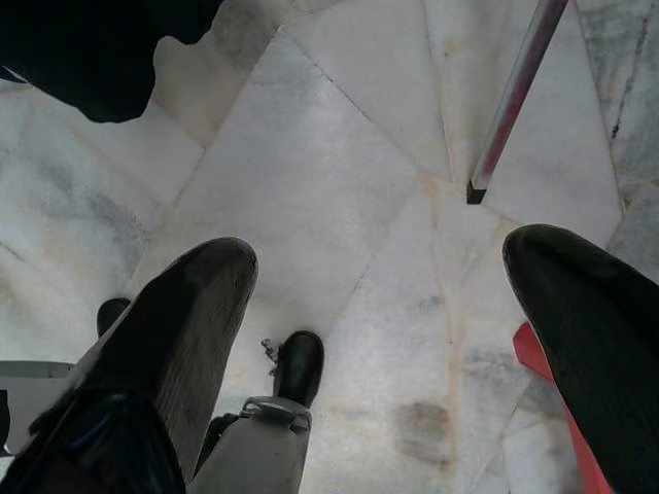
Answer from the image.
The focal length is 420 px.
Between point [451, 239] and point [206, 49], what's the distance? (Unit: cm)

50

How far from the camera would you say point [301, 292] is? (Unit: cm)

67

Could you estimate how far point [87, 293] is from the camera? (Unit: cm)

68

Between point [255, 121] and point [384, 431], how far is it? (Unit: cm)

54

distance camera point [255, 121]
(Unit: cm)

67

camera to point [285, 185] distance pls
(Unit: cm)

67

Give me the range from the camera to point [384, 431]. (Unit: cm)

67

